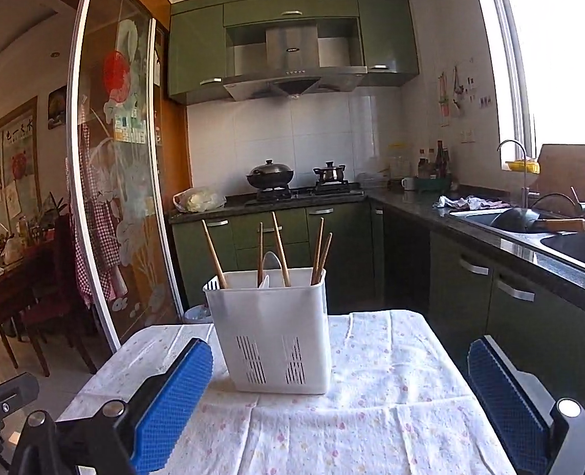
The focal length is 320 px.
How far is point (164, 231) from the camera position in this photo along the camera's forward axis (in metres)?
1.895

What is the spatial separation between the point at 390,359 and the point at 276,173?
176.4 centimetres

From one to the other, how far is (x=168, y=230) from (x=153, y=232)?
0.592 ft

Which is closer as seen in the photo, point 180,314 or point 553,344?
point 553,344

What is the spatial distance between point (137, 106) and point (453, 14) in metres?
1.949

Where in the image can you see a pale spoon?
(272,265)

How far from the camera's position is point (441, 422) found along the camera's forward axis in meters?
0.286

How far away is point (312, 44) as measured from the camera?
1.940 metres

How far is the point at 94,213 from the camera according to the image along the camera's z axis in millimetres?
1175

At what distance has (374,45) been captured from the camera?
1.870m

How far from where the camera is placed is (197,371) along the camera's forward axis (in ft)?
0.338

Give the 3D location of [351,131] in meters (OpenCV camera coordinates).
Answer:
(0.449, -0.850, 2.386)

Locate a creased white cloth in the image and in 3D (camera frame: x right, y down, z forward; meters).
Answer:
(340, 470), at (0.040, 0.233, 0.251)

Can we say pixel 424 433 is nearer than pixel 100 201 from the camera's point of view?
Yes

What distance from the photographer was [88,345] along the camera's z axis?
1.954 m

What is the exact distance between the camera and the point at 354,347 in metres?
0.478

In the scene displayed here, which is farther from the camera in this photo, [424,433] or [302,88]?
[302,88]

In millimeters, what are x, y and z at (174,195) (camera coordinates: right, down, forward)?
(-844, -299, 2124)

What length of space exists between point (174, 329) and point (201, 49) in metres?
2.017
